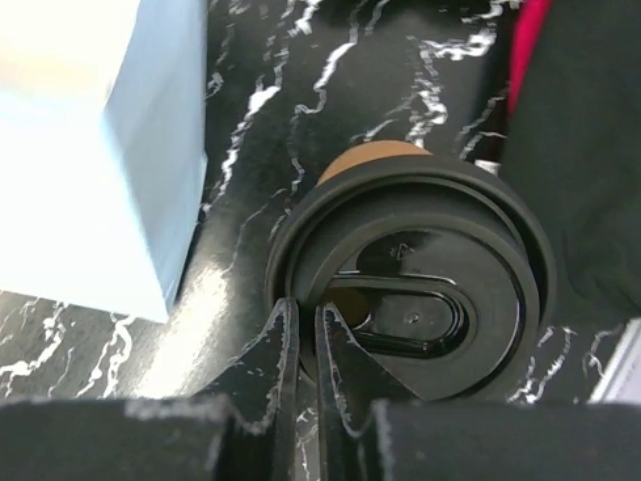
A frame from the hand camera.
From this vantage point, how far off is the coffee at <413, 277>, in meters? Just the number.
0.144

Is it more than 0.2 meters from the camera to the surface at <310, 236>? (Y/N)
N

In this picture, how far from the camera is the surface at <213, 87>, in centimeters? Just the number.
41.0

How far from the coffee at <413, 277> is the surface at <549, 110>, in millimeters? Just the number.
315

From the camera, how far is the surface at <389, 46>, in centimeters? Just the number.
43.1

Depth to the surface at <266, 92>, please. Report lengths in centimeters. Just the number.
41.6

